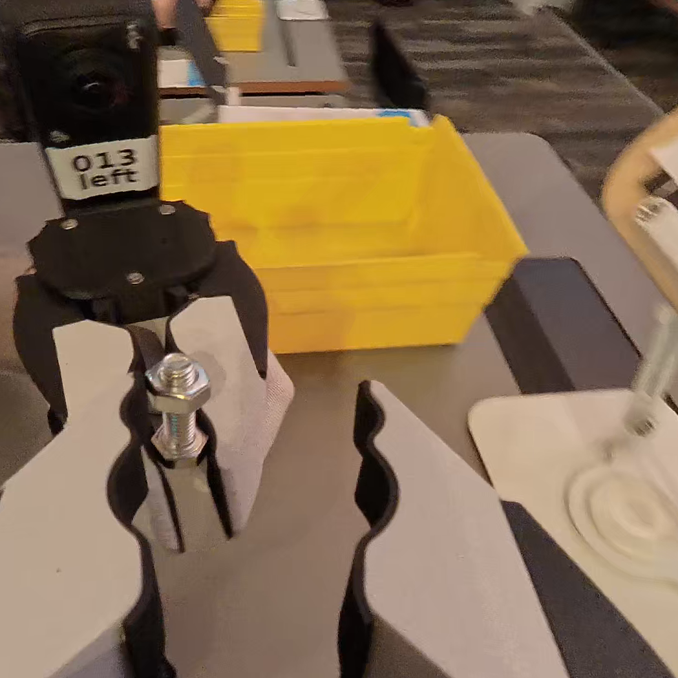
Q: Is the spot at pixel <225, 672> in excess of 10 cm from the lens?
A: Yep.
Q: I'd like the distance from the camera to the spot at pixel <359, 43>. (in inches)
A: 167.4 in, roughly.
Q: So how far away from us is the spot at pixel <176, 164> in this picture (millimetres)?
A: Approximately 520 mm.
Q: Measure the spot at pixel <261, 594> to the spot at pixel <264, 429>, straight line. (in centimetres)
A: Estimated: 18.6 cm.
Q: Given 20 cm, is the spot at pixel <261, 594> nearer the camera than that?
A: Nope.
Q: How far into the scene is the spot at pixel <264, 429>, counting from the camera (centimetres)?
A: It's 17.2 cm away.
